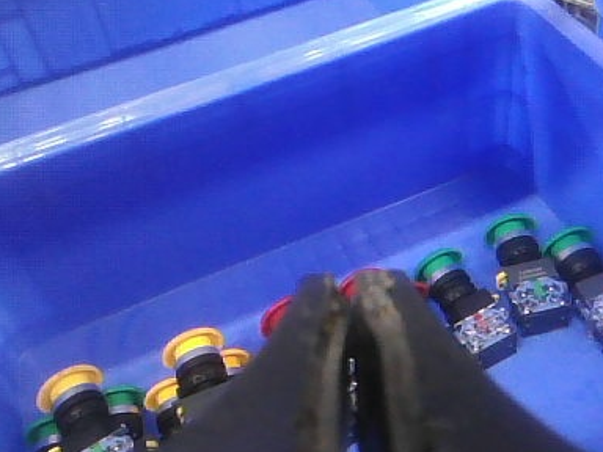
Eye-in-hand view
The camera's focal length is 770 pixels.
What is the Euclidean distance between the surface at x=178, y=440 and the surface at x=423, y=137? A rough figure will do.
approximately 50 cm
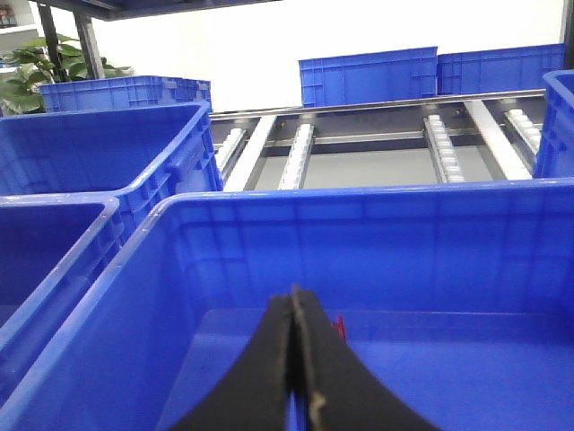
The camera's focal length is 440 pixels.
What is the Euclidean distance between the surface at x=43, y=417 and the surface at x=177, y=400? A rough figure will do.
approximately 18 cm
